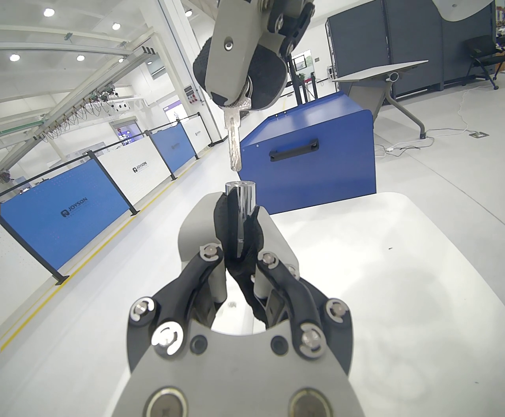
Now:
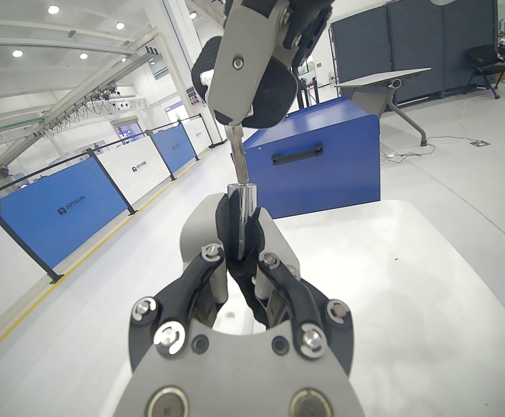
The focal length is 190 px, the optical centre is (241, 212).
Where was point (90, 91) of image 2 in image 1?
[88, 92]
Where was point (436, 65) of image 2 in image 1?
[434, 57]
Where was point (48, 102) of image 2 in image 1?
[47, 105]
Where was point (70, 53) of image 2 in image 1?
[66, 55]
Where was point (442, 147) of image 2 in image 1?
[441, 139]
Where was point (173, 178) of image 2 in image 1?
[174, 178]
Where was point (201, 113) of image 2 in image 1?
[200, 111]
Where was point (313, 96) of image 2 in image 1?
[311, 92]
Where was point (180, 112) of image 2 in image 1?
[178, 111]
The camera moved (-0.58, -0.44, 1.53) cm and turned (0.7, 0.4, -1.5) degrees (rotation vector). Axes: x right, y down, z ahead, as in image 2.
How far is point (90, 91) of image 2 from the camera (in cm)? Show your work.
In image 1: (88, 92)
Lens distortion: too large to triangulate
Depth by eye ≈ 474.6 cm
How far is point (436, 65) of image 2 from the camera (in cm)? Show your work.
In image 1: (434, 57)
Lens distortion: too large to triangulate
Depth by eye ≈ 264.0 cm
